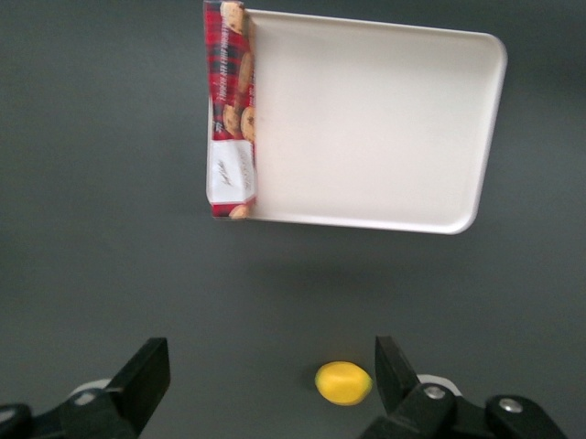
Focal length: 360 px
1. Please report the distance between the lens and the box at (231, 110).
A) 405 mm
B) 673 mm
A) 405 mm
2. the depth at the surface at (456, 358)?
A) 564 mm
B) 1176 mm
C) 270 mm
D) 2451 mm
A) 564 mm
3. How far from the tray at (366, 119) is the surface at (349, 156)?
A) 27 mm
B) 14 mm
C) 7 mm
D) 54 mm
D) 54 mm
4. Estimate the camera's range to the tray at (366, 119).
A) 477 mm
B) 223 mm
A) 477 mm
5. What is the true 3D distance from the box at (231, 110) to the surface at (23, 155)?
A) 313 mm
B) 534 mm
C) 911 mm
D) 183 mm
A) 313 mm
6. i need the depth for the surface at (57, 356)
A) 1018 mm
B) 559 mm
B) 559 mm
7. Work out how far the surface at (349, 156) is from the camera's viewpoint.
A) 488 mm
B) 2184 mm
C) 231 mm
D) 1033 mm
A) 488 mm
8. what is distance of the surface at (23, 155) to the camera
A) 270 mm
B) 484 mm
B) 484 mm
